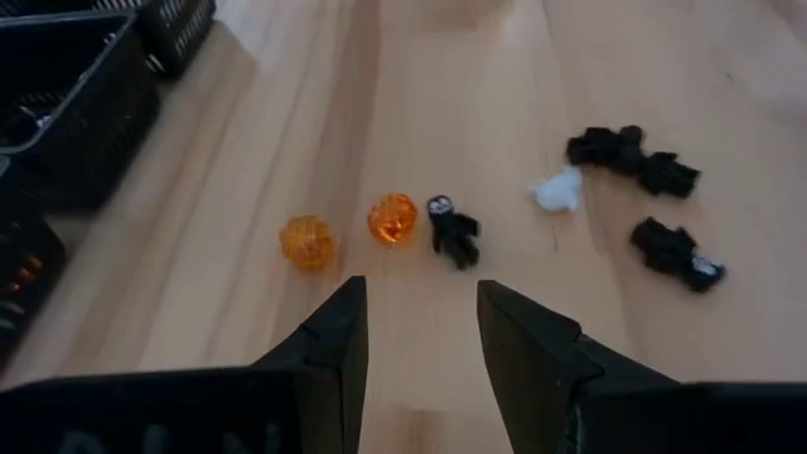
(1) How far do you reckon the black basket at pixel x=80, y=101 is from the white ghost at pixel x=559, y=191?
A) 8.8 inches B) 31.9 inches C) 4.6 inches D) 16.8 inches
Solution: A
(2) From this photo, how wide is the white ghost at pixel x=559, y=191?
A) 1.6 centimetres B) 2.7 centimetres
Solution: A
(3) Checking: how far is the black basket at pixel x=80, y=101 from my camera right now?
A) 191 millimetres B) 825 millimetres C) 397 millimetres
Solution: A
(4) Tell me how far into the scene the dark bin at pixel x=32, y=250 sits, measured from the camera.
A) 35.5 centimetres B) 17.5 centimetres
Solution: B
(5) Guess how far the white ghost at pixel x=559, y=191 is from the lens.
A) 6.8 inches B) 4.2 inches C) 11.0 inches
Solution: A
